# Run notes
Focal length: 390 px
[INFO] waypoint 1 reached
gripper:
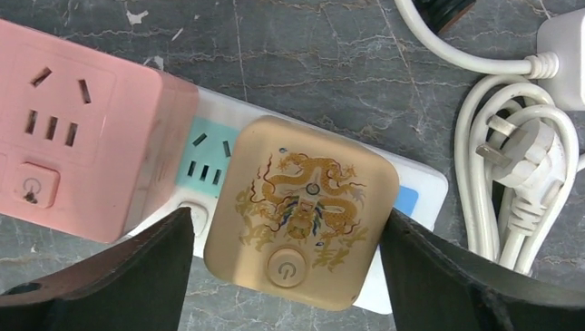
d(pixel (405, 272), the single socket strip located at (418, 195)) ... 8.0 cm.
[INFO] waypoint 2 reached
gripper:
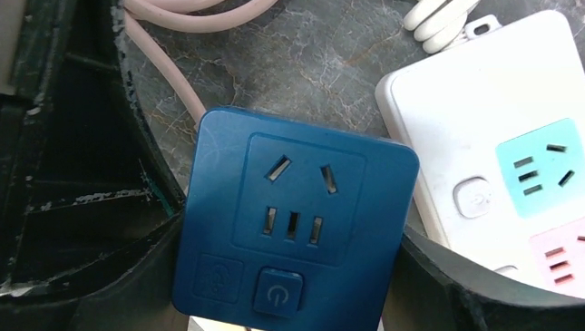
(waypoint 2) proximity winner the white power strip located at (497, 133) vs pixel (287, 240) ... Pixel (287, 240).
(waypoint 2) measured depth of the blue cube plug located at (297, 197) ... 10.4 cm.
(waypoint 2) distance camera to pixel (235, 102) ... 19.4 cm.
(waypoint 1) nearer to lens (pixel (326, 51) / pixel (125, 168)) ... Pixel (125, 168).
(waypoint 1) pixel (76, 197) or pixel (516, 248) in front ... Pixel (76, 197).
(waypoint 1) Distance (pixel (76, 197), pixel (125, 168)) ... 1.8 cm.
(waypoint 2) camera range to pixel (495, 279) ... 8.1 cm.
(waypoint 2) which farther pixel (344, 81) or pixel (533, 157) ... Pixel (344, 81).
